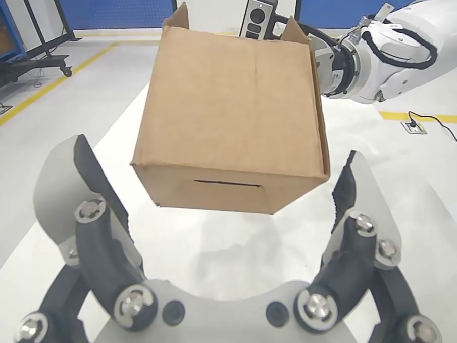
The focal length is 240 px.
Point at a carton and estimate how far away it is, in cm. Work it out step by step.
Pixel: (232, 115)
Opposite edges: (141, 121), (322, 116)
Size in the image = √((322 - 141)² + (121 - 116)²) = 181 px
True size ≈ 7.8 cm
Distance from the camera = focal length × true size / size in the image = 240 × 7.8 / 181 = 10.3 cm
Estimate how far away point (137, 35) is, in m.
3.175
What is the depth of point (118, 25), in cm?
311.1
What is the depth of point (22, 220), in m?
1.043
